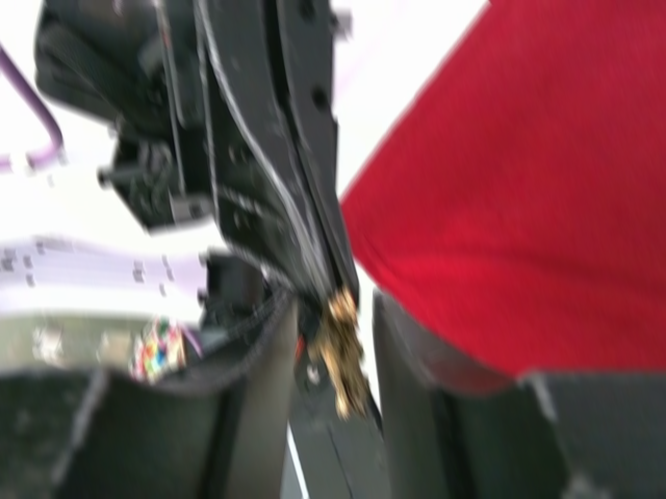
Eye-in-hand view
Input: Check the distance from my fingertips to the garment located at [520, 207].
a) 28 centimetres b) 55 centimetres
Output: a
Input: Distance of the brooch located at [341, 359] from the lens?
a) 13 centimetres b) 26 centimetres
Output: a
